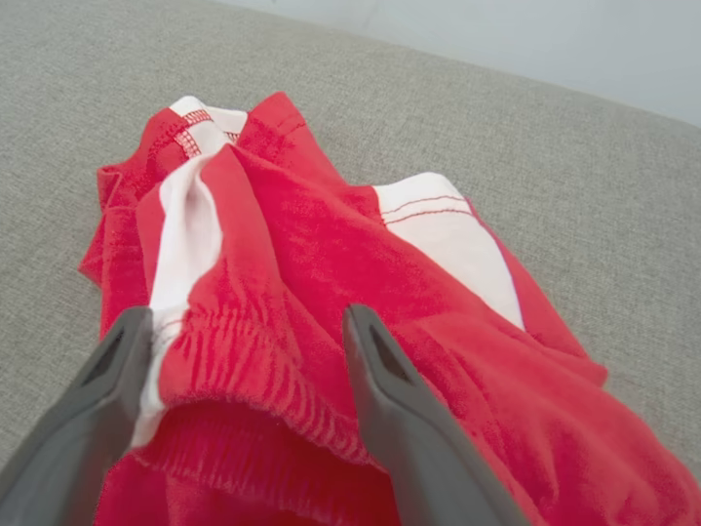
Q1. What's the range from the camera to the red shorts at (x=323, y=241)?
A1. 15.0cm.

Q2. What's the range from the camera to the spot at pixel (x=83, y=312)?
A2. 15.2cm.

Q3. What's the range from the camera to the spot at pixel (x=692, y=268)?
A3. 20.9cm.

Q4. What's the range from the camera to the spot at pixel (x=120, y=358)?
A4. 8.2cm.

Q5. What's the range from the camera to the spot at pixel (x=423, y=284)?
A5. 14.7cm.

Q6. What's the range from the camera to the spot at pixel (x=436, y=59)?
A6. 30.4cm.

Q7. Range to the spot at pixel (x=675, y=432)?
A7. 16.3cm.

